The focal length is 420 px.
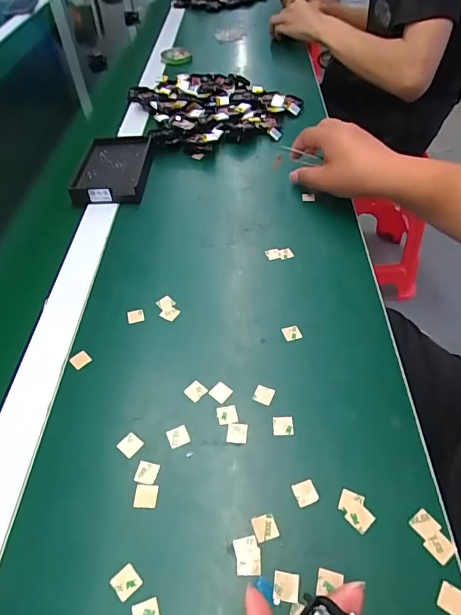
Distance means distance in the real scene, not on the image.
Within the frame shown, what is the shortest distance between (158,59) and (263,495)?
87.2 cm

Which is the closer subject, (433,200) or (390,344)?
(390,344)

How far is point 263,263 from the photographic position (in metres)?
0.464

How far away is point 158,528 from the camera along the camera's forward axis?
0.947ft

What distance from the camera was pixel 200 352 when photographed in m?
0.383

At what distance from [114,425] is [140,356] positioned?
6.8cm

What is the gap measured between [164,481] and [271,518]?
8.1 cm

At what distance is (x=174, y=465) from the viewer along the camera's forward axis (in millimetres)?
317

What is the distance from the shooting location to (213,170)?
59.7cm

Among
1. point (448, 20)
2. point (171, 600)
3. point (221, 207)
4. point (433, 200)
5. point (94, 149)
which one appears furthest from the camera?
point (448, 20)

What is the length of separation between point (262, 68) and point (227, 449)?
864mm

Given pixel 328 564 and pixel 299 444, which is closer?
pixel 328 564

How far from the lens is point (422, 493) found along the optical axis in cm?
29.6

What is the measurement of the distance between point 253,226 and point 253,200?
5.3 cm

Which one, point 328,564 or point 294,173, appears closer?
point 328,564

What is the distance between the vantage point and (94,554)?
28.0cm

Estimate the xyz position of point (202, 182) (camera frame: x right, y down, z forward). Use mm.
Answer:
(-38, -171, 575)

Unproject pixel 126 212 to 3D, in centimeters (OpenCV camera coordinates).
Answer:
(-13.3, -12.1, 53.9)

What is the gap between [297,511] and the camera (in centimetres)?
29.3

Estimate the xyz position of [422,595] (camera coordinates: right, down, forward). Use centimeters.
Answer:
(11.7, 17.5, 25.8)

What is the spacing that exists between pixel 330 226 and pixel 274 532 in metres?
0.348

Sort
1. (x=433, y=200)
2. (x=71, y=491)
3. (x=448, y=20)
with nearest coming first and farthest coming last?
(x=71, y=491) → (x=433, y=200) → (x=448, y=20)

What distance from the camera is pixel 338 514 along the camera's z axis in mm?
291
